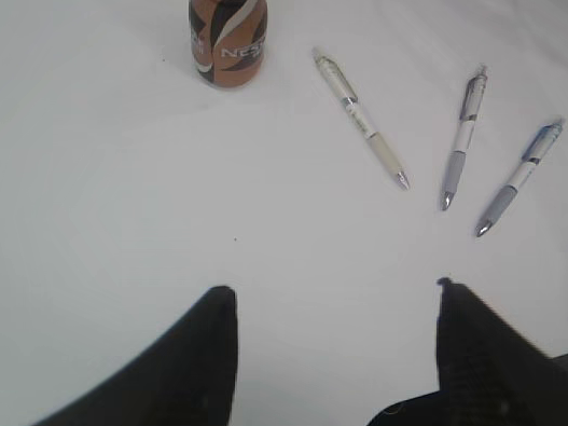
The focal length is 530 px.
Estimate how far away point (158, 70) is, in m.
0.44
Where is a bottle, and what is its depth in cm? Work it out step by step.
Location: (226, 0)
Opposite edges: (190, 14), (266, 14)
Apparent size = 266 - 190 = 76 px
Actual size ≈ 5.3 cm
Depth = focal length · actual size / apparent size = 530 · 5.3 / 76 = 37.0 cm
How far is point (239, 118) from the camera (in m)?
0.45
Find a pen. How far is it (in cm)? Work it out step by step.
Location: (330, 70)
Opposite edges: (315, 48), (408, 188)
Apparent size = √((408 - 315)² + (188 - 48)²) = 168 px
Actual size ≈ 15.1 cm
Depth = focal length · actual size / apparent size = 530 · 15.1 / 168 = 47.6 cm
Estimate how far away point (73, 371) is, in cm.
37.1
